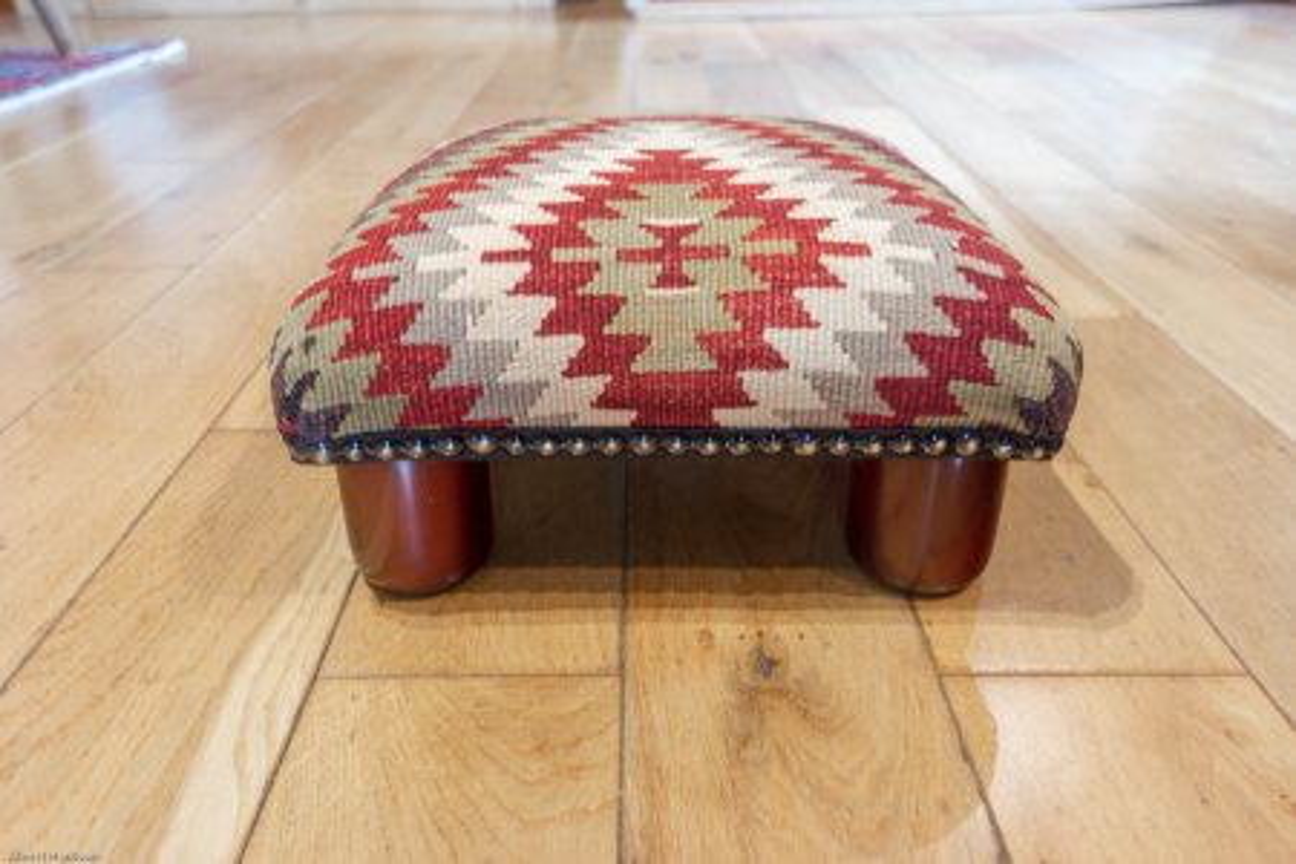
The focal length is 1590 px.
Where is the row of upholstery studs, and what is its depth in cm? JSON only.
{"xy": [663, 444], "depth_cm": 61.9}
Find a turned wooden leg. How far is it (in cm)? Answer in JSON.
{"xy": [925, 519], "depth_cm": 65.3}
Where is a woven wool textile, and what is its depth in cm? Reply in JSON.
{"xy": [669, 298], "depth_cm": 61.4}
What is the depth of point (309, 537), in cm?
73.0
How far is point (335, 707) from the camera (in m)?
0.624
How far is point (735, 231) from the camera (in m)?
0.652
